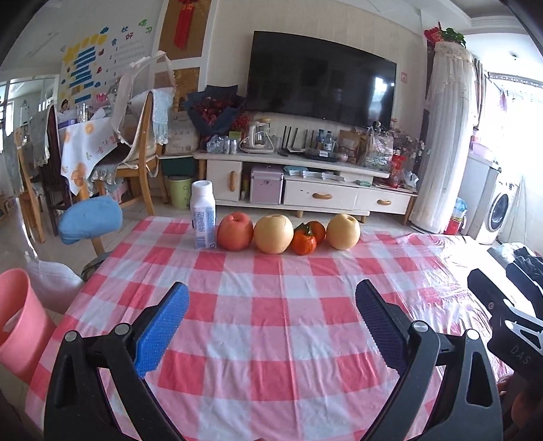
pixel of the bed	Not visible
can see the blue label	Yes
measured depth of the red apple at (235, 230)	40 centimeters
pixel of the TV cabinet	(307, 182)
